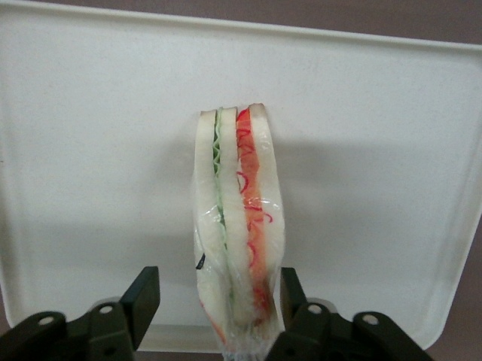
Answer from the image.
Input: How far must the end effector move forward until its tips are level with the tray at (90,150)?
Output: 6.2 centimeters
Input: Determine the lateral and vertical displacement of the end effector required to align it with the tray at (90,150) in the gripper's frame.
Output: Left 9.9 centimeters and up 6.8 centimeters
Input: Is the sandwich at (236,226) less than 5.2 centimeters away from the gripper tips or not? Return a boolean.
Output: True
